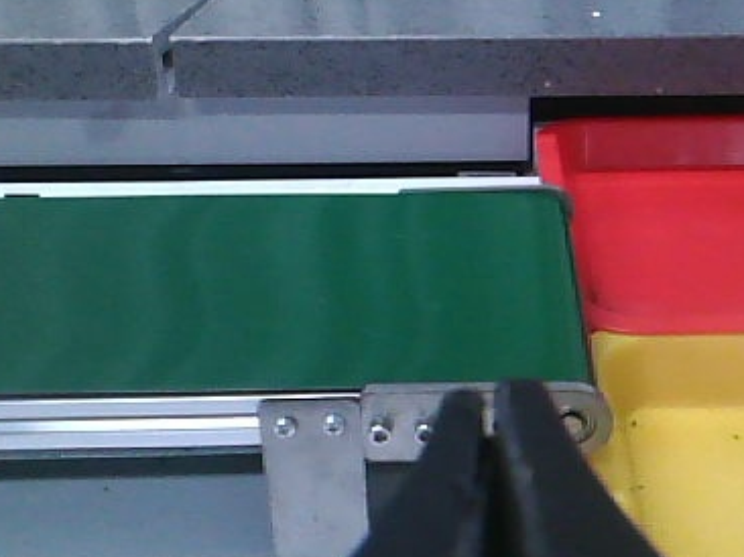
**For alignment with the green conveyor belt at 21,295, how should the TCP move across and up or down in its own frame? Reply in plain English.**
Aligning the claw with the green conveyor belt at 21,295 in the gripper's frame takes 18.2 cm to the left and 10.2 cm down.

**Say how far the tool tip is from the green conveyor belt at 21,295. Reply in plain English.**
The green conveyor belt at 21,295 lies roughly 32.3 cm from the fingertips.

